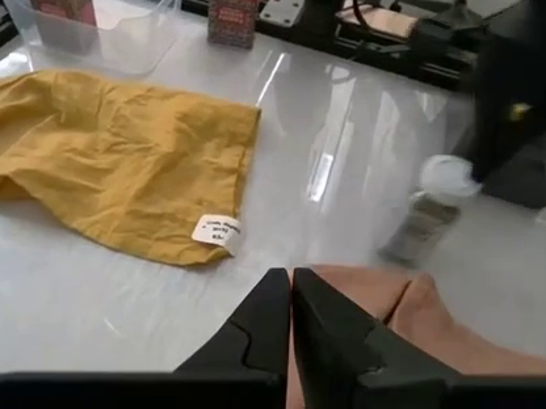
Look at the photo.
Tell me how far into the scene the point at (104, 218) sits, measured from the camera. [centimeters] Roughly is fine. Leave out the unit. 39
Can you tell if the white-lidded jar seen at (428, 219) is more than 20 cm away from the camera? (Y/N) Y
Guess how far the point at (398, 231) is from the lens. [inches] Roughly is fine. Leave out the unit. 15
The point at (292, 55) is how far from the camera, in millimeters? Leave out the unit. 610
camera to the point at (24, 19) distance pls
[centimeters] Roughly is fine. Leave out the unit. 51
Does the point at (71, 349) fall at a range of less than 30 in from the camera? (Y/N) Y
